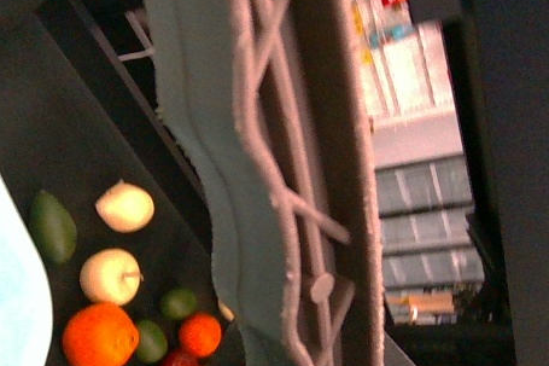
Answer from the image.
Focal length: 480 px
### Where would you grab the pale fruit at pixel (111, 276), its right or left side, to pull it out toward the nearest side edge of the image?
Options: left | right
left

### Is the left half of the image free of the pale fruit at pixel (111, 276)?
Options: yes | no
no

